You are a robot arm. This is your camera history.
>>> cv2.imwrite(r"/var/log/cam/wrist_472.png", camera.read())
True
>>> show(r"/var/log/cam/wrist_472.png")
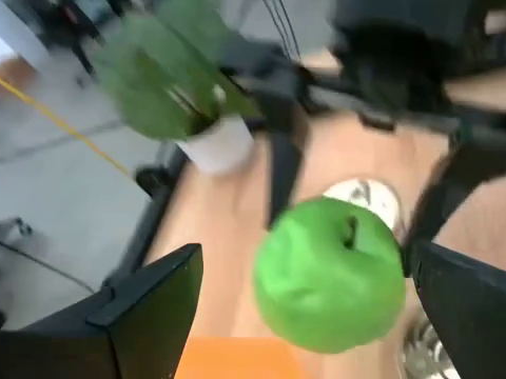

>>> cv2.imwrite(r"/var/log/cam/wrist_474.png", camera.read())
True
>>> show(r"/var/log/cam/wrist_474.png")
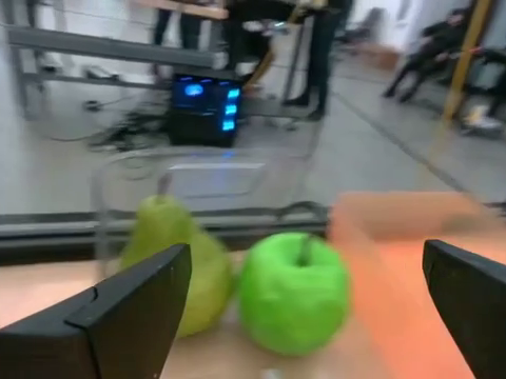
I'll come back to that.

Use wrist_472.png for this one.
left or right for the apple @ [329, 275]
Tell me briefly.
Right, as far as I can tell.
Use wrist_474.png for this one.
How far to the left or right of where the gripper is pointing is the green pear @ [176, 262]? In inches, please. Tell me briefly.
Estimate: 1.4 inches left.
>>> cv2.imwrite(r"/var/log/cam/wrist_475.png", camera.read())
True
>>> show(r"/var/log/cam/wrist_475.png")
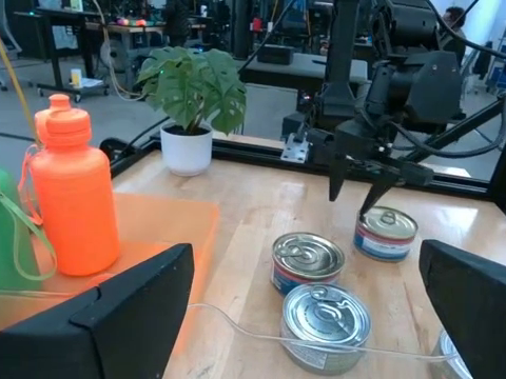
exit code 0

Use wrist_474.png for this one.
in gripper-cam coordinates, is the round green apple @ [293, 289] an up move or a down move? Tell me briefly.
Shift down, then it points at the round green apple @ [293, 289].
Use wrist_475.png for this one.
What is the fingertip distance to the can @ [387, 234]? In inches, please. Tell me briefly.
Estimated at 14.9 inches.
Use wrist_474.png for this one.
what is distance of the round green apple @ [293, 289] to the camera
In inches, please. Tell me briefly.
It's 8.1 inches away.
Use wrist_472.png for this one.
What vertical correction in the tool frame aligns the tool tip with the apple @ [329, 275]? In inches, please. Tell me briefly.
Move 1.0 inches down.
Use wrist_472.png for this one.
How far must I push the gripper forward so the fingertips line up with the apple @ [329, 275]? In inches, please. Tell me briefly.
About 1.0 inches along the axis.
